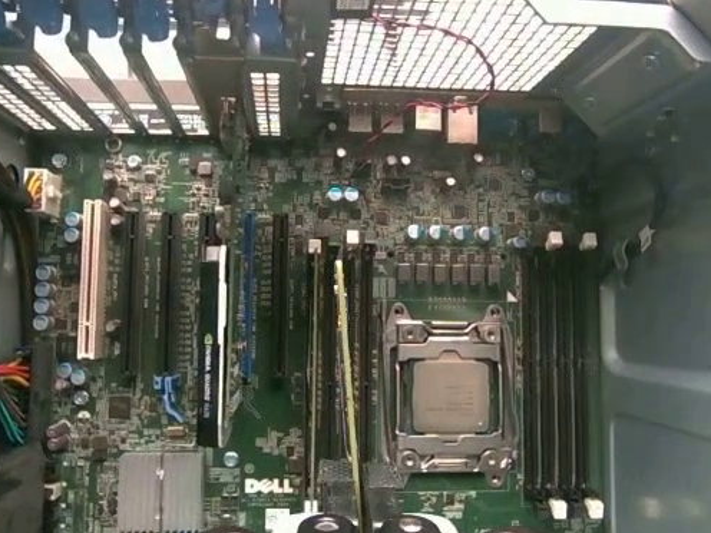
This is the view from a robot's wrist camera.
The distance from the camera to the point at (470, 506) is 0.32 meters.
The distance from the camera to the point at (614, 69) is 0.26 meters.
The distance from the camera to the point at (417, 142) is 0.33 meters.
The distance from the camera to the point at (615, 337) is 0.33 meters.
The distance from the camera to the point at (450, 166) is 0.34 meters.
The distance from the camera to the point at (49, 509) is 0.29 meters.
